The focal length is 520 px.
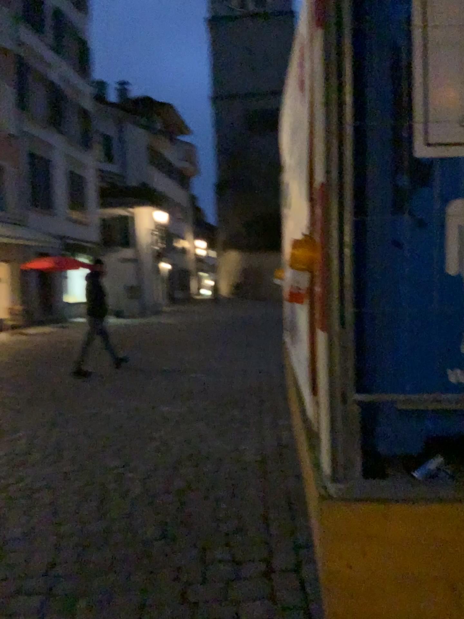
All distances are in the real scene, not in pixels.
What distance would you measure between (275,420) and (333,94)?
3.00 m

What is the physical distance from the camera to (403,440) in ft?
5.91

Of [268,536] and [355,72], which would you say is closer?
[355,72]

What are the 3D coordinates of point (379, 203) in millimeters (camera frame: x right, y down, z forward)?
(505, -339, 1754)

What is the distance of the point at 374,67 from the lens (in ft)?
5.73

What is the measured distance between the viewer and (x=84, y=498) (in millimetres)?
3049

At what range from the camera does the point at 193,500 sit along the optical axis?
2.88 m

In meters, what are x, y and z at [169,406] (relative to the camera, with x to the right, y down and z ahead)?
(-0.60, 1.00, 4.97)

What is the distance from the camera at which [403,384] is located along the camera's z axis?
1786 millimetres

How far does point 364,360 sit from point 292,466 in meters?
1.62

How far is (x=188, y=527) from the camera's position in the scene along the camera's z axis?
2.59 metres

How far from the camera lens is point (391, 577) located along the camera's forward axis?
65.2 inches

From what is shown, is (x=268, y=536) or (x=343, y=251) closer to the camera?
(x=343, y=251)

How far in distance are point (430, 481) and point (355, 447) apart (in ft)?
0.90

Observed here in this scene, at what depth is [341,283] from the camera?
1745mm

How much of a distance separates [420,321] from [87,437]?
126 inches

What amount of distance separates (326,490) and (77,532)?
1.55 metres

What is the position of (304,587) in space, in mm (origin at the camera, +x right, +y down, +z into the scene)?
(290, 1122, 2033)

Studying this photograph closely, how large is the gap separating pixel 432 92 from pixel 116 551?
2.36 meters

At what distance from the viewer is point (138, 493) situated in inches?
120
